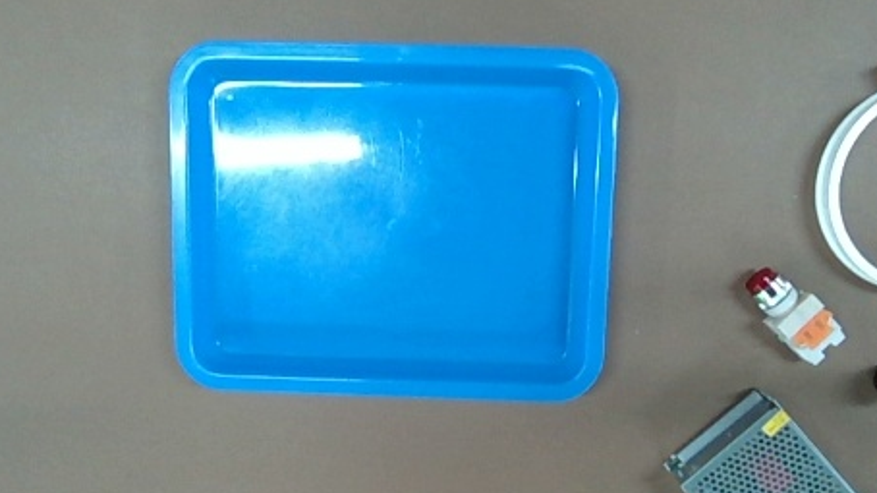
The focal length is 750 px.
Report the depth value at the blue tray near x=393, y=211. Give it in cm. 59.3 centimetres
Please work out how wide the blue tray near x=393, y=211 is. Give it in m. 0.333 metres
